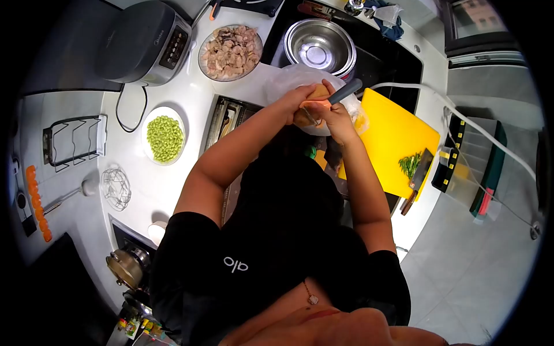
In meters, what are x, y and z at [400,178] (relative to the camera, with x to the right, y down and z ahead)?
(0.475, 0.023, 0.579)

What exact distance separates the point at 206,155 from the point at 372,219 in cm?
35.1

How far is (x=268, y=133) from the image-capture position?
0.348 metres

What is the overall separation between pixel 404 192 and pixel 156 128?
990 millimetres

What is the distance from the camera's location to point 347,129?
0.333m

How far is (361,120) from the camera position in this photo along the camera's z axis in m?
0.505

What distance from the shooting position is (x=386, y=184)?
591 mm

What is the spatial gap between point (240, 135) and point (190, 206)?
0.519 feet

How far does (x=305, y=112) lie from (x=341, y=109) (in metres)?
0.077

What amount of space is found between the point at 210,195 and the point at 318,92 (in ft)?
1.031

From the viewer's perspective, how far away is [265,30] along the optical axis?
0.442m

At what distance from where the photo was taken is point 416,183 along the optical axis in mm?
600

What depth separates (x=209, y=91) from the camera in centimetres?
50.5

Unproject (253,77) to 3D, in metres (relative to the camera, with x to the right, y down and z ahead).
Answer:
(-0.076, -0.291, 0.488)

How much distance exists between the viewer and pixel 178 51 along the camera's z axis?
36.1 centimetres

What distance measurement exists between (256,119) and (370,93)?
40.5 cm

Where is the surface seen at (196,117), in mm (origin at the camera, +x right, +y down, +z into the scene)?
(-274, -183, 529)

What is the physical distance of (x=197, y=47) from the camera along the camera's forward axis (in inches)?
17.61
